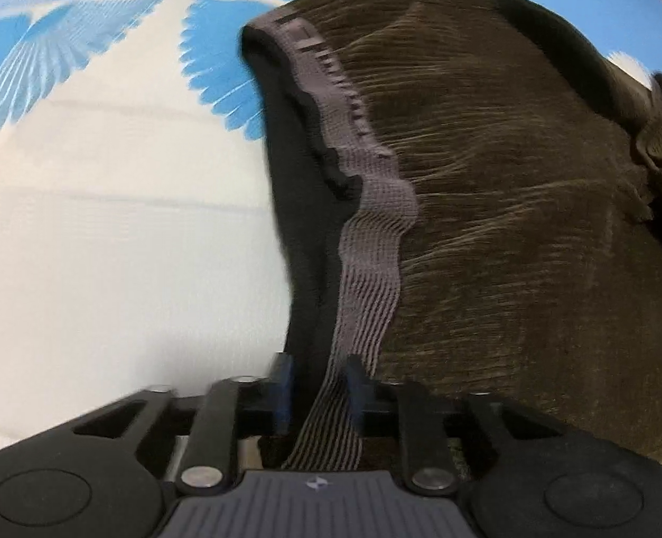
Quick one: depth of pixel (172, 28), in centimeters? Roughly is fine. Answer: roughly 25 centimeters
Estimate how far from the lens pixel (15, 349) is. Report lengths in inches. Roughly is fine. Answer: roughly 7 inches
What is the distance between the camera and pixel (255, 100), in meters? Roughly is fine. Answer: roughly 0.24 meters
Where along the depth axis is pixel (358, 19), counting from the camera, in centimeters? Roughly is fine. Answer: roughly 25 centimeters
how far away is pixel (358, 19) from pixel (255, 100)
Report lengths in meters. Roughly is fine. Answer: roughly 0.10 meters
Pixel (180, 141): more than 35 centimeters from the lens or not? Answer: no
